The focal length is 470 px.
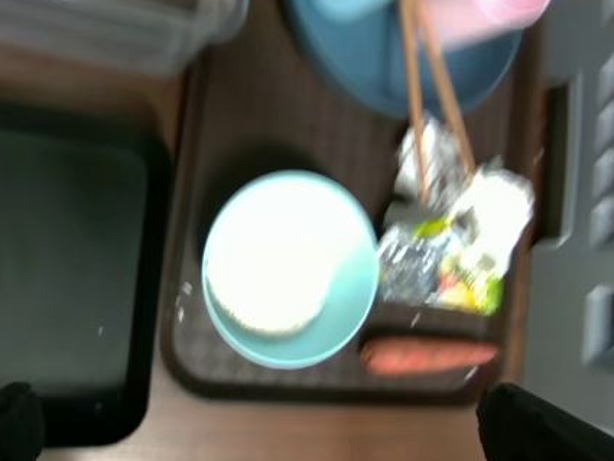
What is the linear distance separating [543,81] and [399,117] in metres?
0.165

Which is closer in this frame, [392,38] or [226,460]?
[226,460]

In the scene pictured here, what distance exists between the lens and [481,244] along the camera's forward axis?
384mm

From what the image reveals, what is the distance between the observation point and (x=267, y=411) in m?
0.335

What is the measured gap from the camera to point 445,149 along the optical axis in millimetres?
367

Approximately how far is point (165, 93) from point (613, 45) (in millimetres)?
360

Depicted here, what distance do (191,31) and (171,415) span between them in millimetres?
237

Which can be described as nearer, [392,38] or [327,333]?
[327,333]

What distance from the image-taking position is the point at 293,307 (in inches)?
13.11

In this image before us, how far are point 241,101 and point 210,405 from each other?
21.3cm

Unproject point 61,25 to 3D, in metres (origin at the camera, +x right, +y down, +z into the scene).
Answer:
(-0.125, -0.105, 0.229)

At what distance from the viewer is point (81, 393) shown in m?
0.278

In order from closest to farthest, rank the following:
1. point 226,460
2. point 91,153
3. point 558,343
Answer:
point 91,153 → point 226,460 → point 558,343

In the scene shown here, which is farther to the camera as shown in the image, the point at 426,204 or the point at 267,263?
the point at 426,204

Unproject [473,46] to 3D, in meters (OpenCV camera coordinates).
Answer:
(0.130, -0.146, 0.390)

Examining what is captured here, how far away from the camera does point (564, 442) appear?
0.073m

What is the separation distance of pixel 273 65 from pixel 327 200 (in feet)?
0.371

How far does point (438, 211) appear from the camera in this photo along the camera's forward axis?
0.360 metres

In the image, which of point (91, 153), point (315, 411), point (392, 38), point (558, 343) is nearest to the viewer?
point (91, 153)

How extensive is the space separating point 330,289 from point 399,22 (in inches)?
8.74

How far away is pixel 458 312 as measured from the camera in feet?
1.345

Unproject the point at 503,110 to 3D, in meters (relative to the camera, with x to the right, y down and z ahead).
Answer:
(0.173, -0.106, 0.438)

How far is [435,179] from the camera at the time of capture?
0.365 m
